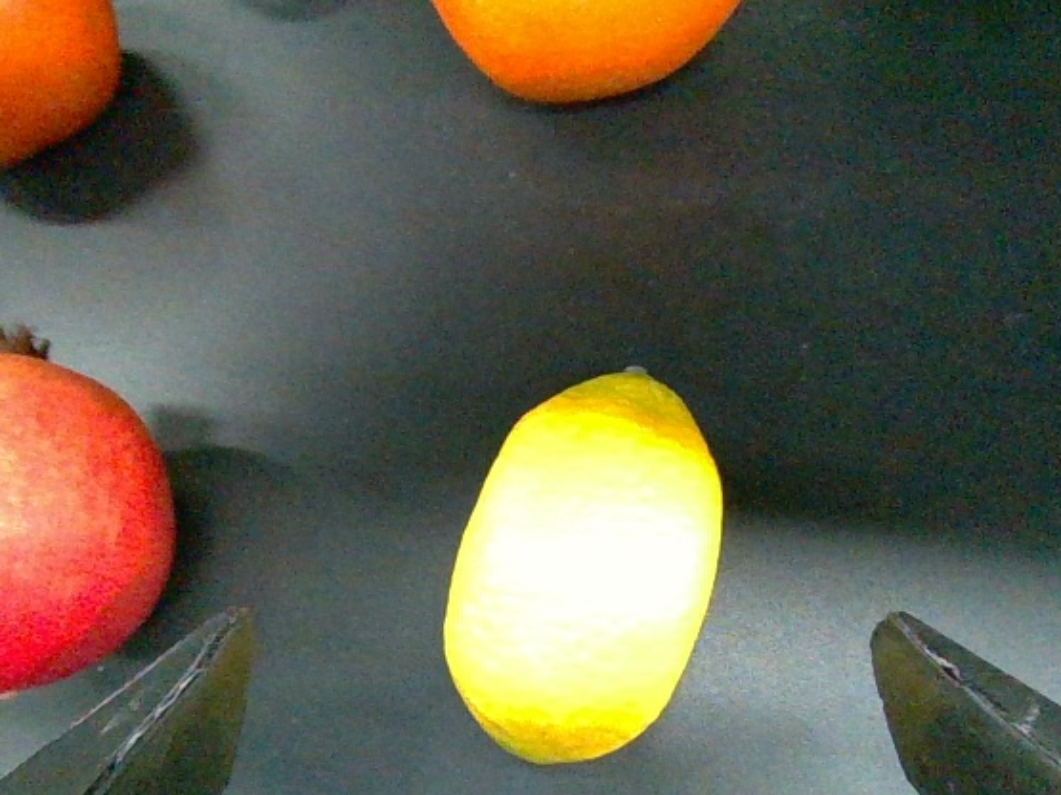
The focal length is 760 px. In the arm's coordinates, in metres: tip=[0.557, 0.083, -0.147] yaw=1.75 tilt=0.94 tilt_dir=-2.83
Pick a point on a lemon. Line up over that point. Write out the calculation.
Lemon: at (585, 566)
Going straight down, the gripper lands at: (571, 676)
Offset right in the image ≈ 0.003 m
Offset up in the image ≈ 0.018 m
Image right, in the arm's axes = (cos(yaw), sin(yaw)) = (cos(1.75), sin(1.75)) = (-0.178, 0.984)
Image up, in the arm's axes = (-sin(yaw), cos(yaw)) = (-0.984, -0.178)
Move = offset right * image right + offset up * image up = 0.003 * (-0.178, 0.984) + 0.018 * (-0.984, -0.178) = (-0.018, 0.000) m
Goal = tip + move = (0.557, 0.083) + (-0.018, 0.000) = (0.539, 0.083) m
Length of the move = sqrt((-0.018)^2 + 0.000^2) = 0.018 m
Lined up already (within 0.02 m)? 0.018 < 0.02, so yes
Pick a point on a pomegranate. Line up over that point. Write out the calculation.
Pomegranate: at (6, 526)
Going straight down, the gripper lands at: (571, 676)
Offset right in the image ≈ -0.109 m
Offset up in the image ≈ 0.027 m
Image right, in the arm's axes = (cos(yaw), sin(yaw)) = (cos(1.75), sin(1.75)) = (-0.178, 0.984)
Image up, in the arm's axes = (-sin(yaw), cos(yaw)) = (-0.984, -0.178)
Move = offset right * image right + offset up * image up = -0.109 * (-0.178, 0.984) + 0.027 * (-0.984, -0.178) = (-0.007, -0.112) m
Goal = tip + move = (0.557, 0.083) + (-0.007, -0.112) = (0.550, -0.029) m
Length of the move = sqrt((-0.007)^2 + (-0.112)^2) = 0.112 m
Lined up already (within 0.02 m)? 0.112 >= 0.02, so no
